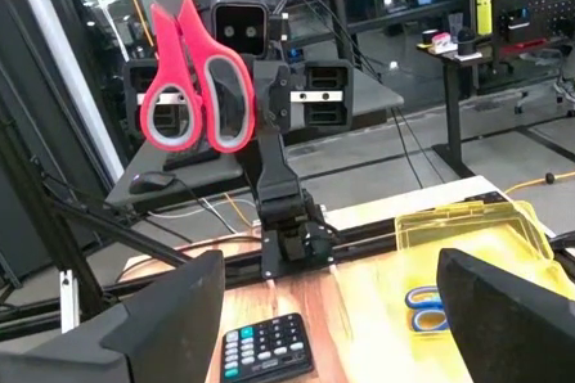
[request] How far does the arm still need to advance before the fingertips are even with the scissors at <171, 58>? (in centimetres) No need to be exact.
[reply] 16
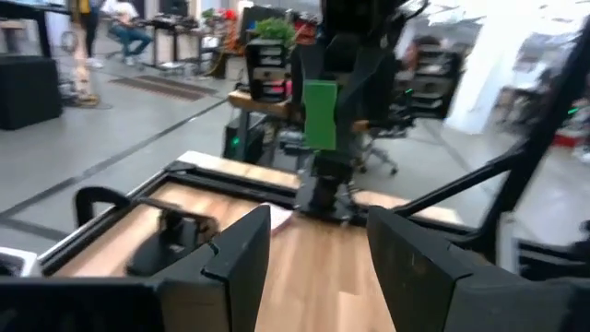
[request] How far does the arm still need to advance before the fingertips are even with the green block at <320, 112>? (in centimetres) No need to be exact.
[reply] 10
